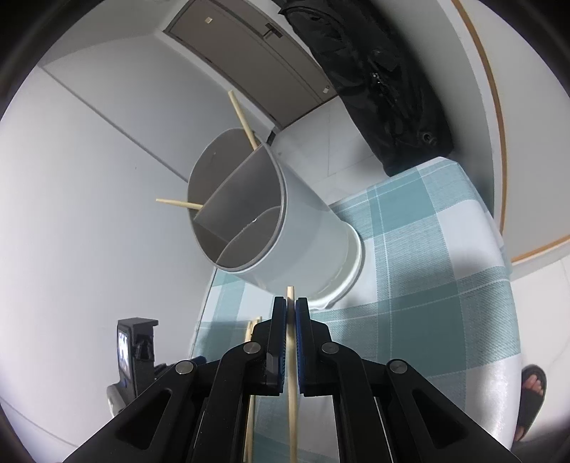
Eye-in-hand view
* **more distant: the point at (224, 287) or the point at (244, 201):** The point at (224, 287).
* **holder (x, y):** (285, 214)
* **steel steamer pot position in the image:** No steel steamer pot visible.
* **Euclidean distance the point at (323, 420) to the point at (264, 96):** 2629 mm.
